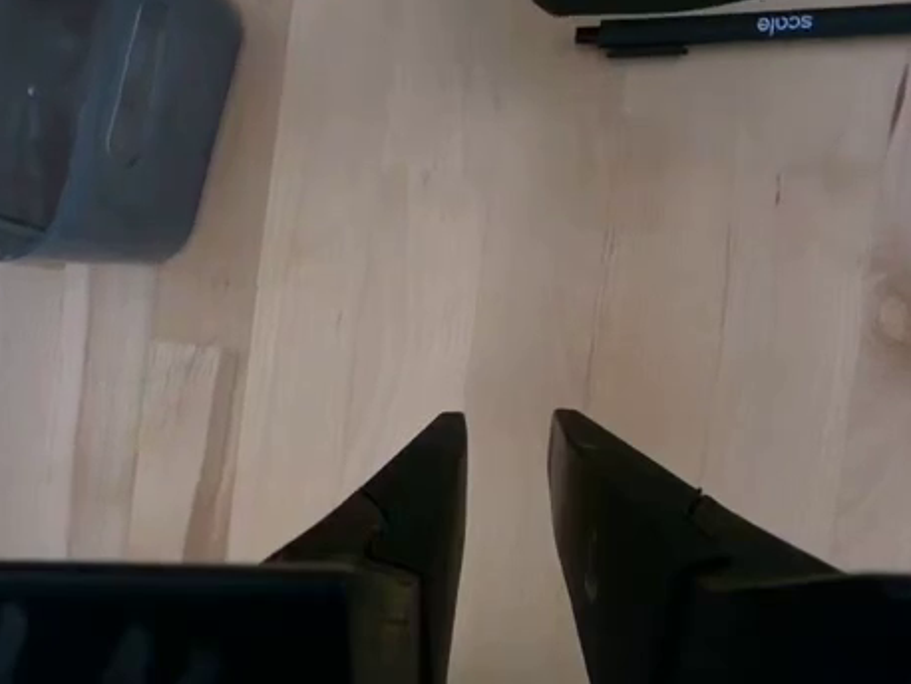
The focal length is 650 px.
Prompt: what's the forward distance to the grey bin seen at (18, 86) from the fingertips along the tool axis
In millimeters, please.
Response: Approx. 214 millimeters.

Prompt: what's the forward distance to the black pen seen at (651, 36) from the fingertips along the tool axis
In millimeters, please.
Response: Approx. 164 millimeters.

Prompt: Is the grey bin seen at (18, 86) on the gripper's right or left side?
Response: Hmm, left.

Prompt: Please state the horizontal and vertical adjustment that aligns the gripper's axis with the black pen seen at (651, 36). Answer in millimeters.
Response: The gripper should go 65 millimeters to the right and 77 millimeters up.

